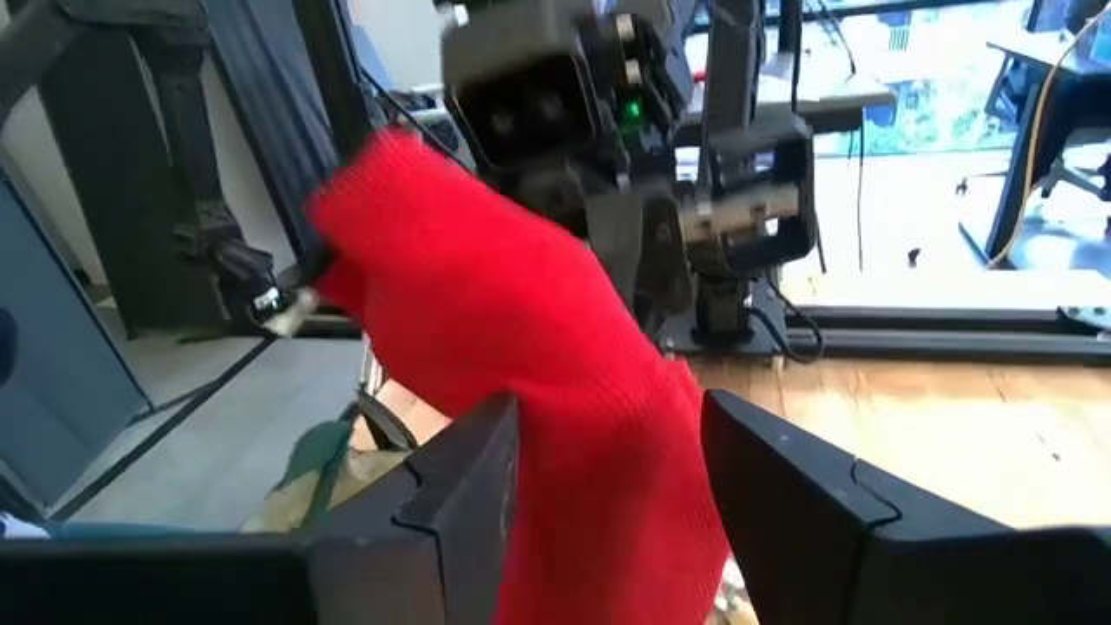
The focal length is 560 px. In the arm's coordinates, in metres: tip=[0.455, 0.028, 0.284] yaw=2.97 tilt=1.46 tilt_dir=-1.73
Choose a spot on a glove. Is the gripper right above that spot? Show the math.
Glove: pixel (519, 330)
Going straight down, the gripper lands at: (622, 425)
Gap right in the picture ≈ -0.017 m
Gap up in the picture ≈ 0.007 m
Picture right, in the arm's axes = (cos(yaw), sin(yaw)) = (cos(2.97), sin(2.97)) = (-0.985, 0.171)
Picture up, in the arm's axes = (-sin(yaw), cos(yaw)) = (-0.171, -0.985)
Move = gap right × picture right + gap up × picture up = -0.017 × (-0.985, 0.171) + 0.007 × (-0.171, -0.985) = (0.016, -0.010) m
Goal = tip + move = (0.455, 0.028) + (0.016, -0.010) = (0.471, 0.018) m
Distance to move = √(0.016² + (-0.010)²) = 0.019 m
Lined up (within 0.02 m)? 0.019 < 0.02, so yes
